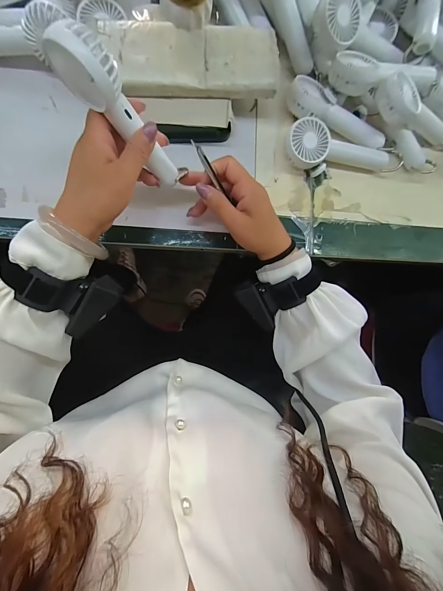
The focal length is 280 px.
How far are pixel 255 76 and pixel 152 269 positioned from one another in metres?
0.877

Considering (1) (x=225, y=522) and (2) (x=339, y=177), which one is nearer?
(1) (x=225, y=522)

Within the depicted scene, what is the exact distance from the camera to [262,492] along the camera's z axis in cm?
21.4

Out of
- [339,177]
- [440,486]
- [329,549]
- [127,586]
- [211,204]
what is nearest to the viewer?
[127,586]

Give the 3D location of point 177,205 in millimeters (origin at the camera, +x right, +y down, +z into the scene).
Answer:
(-57, -117, 360)

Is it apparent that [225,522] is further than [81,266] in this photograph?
No

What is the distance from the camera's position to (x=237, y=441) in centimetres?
24.9

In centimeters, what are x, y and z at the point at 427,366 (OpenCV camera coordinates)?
(37.4, 12.9, 50.4)

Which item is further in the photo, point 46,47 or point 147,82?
point 147,82

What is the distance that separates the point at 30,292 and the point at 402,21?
0.577 m

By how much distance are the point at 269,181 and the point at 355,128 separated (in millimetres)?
137

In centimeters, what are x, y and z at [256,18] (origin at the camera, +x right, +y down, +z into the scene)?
(4.6, -36.4, 36.4)

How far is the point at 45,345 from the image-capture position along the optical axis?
272 mm

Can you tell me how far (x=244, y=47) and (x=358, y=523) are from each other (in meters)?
0.471

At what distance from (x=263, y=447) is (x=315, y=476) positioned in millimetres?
45

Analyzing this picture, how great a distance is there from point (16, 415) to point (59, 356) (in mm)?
65

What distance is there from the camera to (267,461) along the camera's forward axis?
0.762 feet

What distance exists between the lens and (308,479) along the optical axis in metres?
0.211

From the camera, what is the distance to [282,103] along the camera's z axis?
0.376m

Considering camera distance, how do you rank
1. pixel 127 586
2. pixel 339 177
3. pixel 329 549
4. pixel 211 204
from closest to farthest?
pixel 127 586
pixel 329 549
pixel 211 204
pixel 339 177

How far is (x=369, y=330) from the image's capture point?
0.655 m

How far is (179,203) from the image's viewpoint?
0.361m

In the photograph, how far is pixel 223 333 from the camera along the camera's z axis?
463mm
